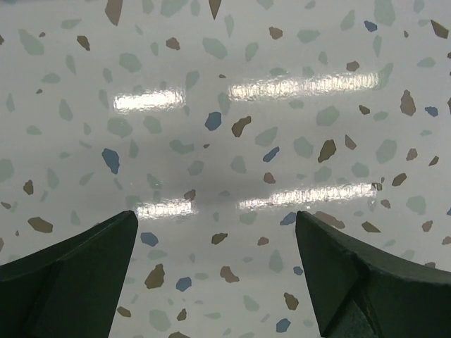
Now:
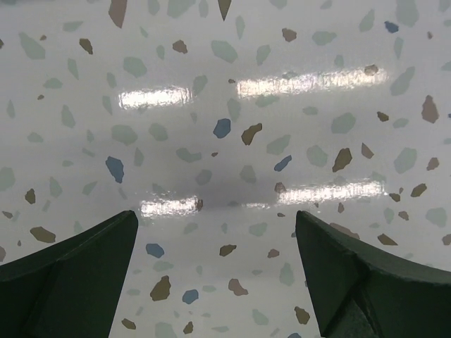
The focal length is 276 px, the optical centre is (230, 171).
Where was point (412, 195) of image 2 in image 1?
[393, 184]
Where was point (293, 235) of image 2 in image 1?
[282, 223]
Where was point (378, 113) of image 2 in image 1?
[360, 106]
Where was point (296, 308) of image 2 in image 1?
[285, 294]
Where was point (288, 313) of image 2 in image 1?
[278, 299]
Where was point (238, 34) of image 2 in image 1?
[228, 32]
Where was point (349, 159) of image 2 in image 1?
[333, 150]
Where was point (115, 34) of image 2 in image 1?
[111, 32]
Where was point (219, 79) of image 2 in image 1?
[210, 74]
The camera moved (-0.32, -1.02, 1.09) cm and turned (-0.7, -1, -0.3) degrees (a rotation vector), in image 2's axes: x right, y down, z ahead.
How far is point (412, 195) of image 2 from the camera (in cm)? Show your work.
Match in image 1: (393, 184)
Lens distortion: small
Without the rotation = (393, 184) rotated by (0.7, 1, 0.3) degrees = (399, 182)
Parallax in x = 399 - 412 = -13 px
Pixels from centre = 399 - 230 = 169 px
Depth = (focal length * move right - pixels from centre * move ahead) / parallax = (276 * (-0.32) - 169 * 1.09) / (-13) = (-88.32 - 184.21) / (-13) = -272.53 / (-13) = 21.0 cm
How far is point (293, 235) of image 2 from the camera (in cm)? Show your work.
Match in image 1: (282, 223)
Lens distortion: small
Without the rotation = (282, 223) rotated by (0.7, 1, 0.3) degrees = (287, 220)
Parallax in y = 220 - 235 = -15 px
Pixels from centre = 220 - 171 = 49 px
Depth = (focal length * move down - pixels from centre * move ahead) / parallax = (276 * (-1.02) - 49 * 1.09) / (-15) = (-281.52 - 53.41) / (-15) = -334.93 / (-15) = 22.3 cm
